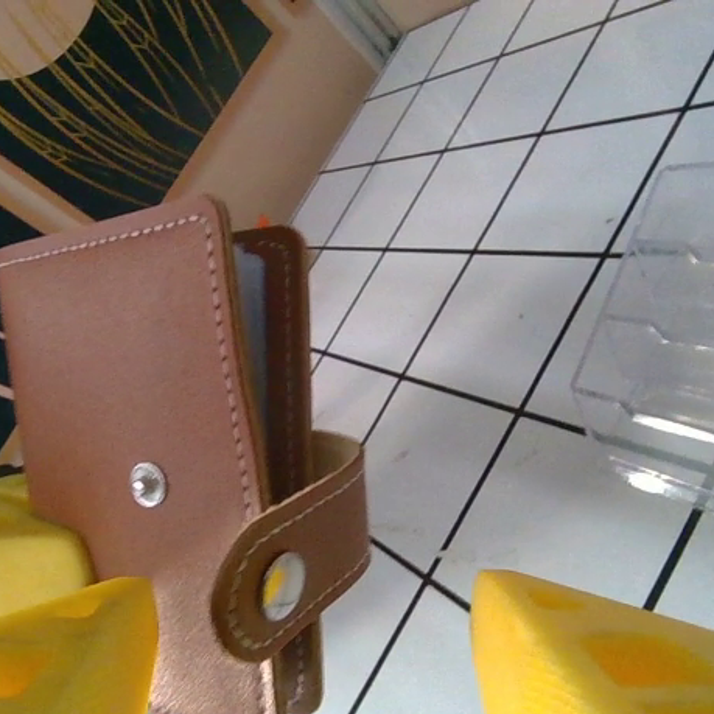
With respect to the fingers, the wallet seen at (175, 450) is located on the left.
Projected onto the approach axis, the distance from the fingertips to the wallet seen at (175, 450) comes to 2.9 centimetres.
